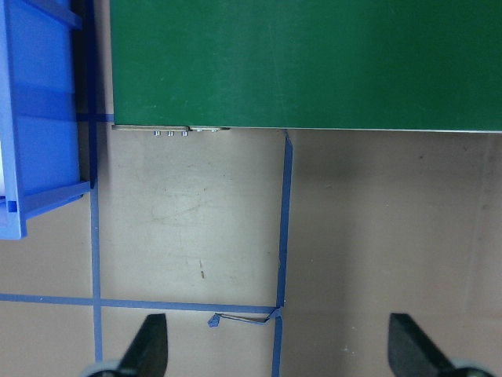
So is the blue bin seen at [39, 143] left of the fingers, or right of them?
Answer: left
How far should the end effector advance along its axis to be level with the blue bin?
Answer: 21 centimeters
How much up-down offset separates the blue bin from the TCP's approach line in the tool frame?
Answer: up by 8 centimeters
